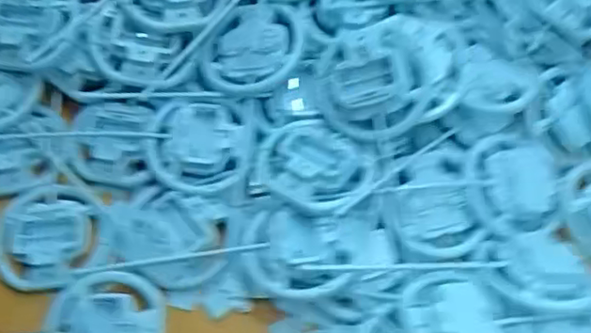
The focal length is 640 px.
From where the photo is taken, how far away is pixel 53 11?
2.037 feet

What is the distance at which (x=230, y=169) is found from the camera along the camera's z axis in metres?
0.589

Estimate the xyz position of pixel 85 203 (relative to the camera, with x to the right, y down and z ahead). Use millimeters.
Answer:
(-197, 35, 601)

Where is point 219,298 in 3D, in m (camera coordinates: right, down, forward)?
(-0.067, 0.117, 0.566)

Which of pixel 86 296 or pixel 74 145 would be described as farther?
pixel 74 145

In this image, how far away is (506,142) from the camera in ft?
1.973

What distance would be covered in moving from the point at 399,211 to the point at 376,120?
0.271 ft

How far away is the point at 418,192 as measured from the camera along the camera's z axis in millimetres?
574

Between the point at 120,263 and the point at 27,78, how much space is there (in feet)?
0.709

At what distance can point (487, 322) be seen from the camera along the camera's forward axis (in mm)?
498

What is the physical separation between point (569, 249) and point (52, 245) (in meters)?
0.452

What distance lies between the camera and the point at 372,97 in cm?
54.9

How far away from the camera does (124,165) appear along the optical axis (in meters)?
0.606

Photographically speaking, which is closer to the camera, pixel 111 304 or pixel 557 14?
pixel 111 304

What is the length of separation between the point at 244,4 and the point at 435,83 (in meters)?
0.206

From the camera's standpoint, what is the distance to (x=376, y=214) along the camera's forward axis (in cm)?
56.9

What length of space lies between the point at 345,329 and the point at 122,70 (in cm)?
31.8

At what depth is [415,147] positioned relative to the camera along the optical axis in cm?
61.1

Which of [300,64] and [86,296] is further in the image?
[300,64]

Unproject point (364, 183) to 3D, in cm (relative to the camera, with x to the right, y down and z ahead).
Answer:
(6.0, 1.5, 56.2)

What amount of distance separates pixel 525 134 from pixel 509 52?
8.6cm
